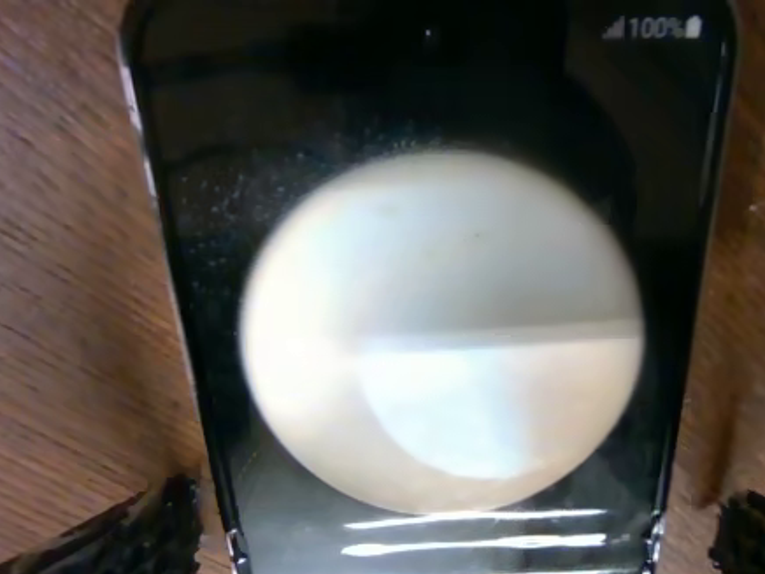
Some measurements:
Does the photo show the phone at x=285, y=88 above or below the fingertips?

Above.

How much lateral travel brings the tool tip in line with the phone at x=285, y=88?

0.8 inches to the left.

